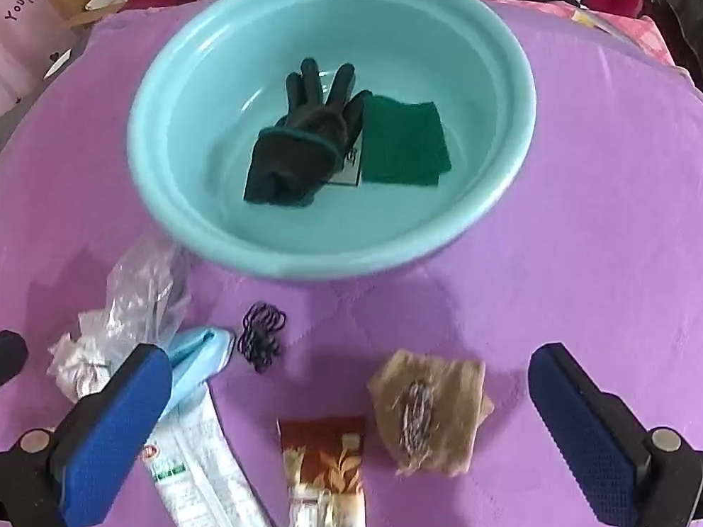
<question>Counting pixel rows from the top of the image, which of the brown pouch or the white packet located at (205, 502) has the lower row index?</question>
<answer>the brown pouch</answer>
<question>Answer false or true: the black glove is to the right of the brown pouch.</question>
<answer>false</answer>
<question>Pulling the teal basin located at (163, 218) toward the side edge of the photo it's farthest from: right or left?</question>
<answer>right</answer>
<question>If I tell you to grab whichever is farther left in the image, which do you take, the white packet located at (205, 502) or the brown pouch?</question>
<answer>the white packet</answer>
